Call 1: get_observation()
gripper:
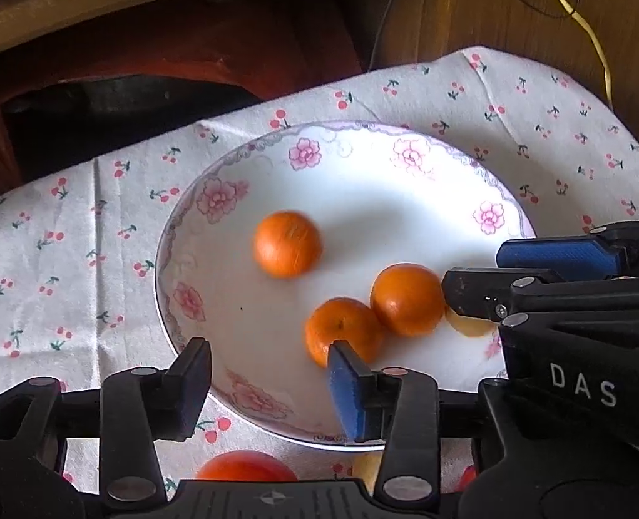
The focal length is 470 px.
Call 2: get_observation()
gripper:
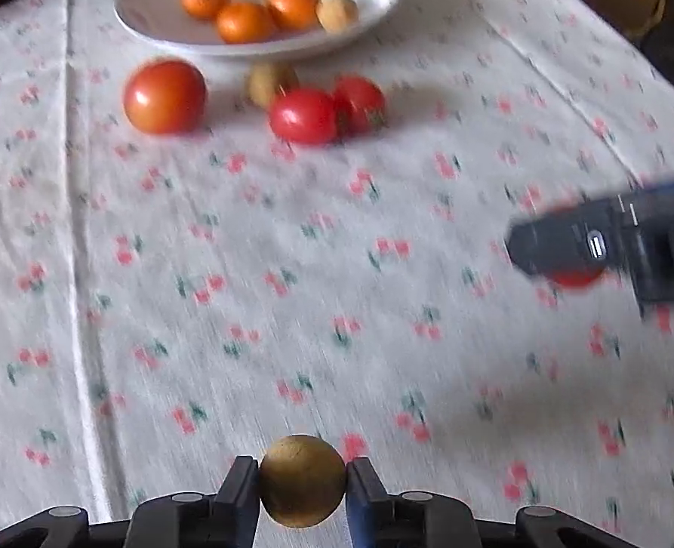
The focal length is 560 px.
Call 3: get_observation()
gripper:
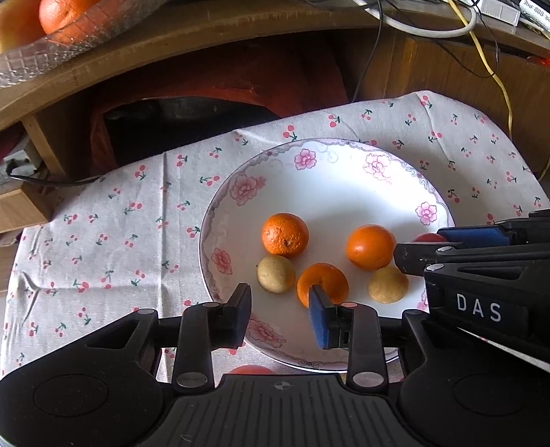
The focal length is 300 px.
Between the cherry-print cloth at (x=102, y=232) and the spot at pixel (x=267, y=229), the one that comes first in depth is the spot at pixel (x=267, y=229).
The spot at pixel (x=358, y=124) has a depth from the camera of 29 cm.
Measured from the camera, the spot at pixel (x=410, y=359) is 8 cm away.
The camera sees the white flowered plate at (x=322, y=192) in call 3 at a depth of 25 cm.
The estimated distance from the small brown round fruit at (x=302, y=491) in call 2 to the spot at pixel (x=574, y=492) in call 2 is 12 cm.
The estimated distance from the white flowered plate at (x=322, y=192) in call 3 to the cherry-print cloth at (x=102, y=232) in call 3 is 21 cm.
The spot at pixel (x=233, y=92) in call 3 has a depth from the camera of 30 cm.
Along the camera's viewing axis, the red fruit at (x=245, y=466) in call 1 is 15 cm out.
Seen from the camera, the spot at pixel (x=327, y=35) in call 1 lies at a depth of 44 cm.
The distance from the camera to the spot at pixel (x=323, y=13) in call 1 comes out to 45 cm.
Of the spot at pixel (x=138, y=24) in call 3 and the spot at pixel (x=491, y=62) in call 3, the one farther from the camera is the spot at pixel (x=491, y=62) in call 3.
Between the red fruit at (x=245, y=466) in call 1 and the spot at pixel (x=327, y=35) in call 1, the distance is 42 cm.
